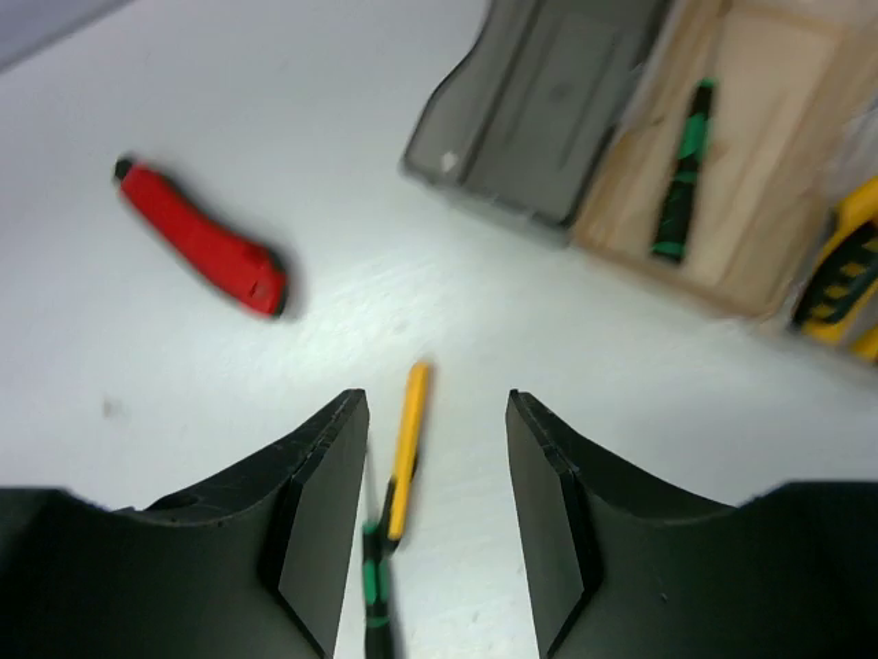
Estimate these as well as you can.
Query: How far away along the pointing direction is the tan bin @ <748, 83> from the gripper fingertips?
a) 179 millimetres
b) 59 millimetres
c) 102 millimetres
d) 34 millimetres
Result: a
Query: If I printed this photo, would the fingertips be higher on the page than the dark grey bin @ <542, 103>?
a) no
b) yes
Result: a
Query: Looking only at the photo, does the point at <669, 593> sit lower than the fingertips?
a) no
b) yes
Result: b
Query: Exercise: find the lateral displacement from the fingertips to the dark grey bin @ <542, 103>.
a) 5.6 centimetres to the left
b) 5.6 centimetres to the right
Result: b
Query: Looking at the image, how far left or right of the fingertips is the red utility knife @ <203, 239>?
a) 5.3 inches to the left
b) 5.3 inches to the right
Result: a
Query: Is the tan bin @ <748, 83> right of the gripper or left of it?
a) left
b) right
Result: b
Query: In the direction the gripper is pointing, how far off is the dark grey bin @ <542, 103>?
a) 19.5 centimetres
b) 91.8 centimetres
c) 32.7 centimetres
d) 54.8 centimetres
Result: a
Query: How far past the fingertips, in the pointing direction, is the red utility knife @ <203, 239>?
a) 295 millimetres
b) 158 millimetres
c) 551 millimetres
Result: b
